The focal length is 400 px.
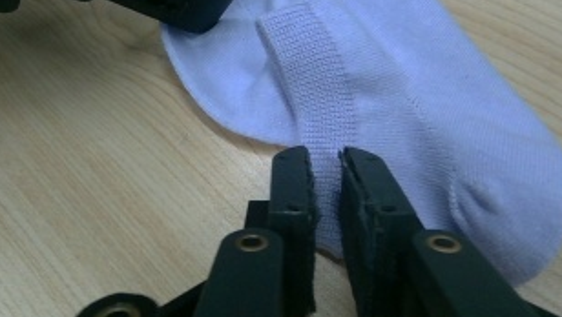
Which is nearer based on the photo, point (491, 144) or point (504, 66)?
point (491, 144)

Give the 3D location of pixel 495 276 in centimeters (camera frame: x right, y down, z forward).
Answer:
(3.3, 1.8, 6.0)

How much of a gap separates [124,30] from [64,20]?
0.086ft

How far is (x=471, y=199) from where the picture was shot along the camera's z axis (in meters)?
0.10

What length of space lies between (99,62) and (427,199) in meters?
0.12

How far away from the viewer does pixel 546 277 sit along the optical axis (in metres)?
0.10

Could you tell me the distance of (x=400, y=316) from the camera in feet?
0.24

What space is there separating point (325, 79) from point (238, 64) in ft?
0.12

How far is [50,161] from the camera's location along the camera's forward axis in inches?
5.05

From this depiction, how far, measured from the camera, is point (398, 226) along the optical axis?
0.07 m

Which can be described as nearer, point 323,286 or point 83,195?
point 323,286

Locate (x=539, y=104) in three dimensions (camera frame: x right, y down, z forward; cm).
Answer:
(7.9, -1.7, 11.9)

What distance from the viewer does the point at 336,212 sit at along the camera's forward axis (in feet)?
0.30

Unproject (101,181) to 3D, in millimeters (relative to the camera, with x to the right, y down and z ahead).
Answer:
(-55, 7, 123)

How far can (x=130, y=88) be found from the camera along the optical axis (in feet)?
0.45

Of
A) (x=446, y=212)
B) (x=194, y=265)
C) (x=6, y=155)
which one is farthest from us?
(x=6, y=155)

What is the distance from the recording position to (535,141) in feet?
0.33

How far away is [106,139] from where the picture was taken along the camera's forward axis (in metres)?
0.13

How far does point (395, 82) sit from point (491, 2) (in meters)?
0.06

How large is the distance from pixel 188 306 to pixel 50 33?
135 millimetres

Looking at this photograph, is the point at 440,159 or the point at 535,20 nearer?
the point at 440,159

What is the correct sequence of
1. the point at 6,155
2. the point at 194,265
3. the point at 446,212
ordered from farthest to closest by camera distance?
1. the point at 6,155
2. the point at 194,265
3. the point at 446,212
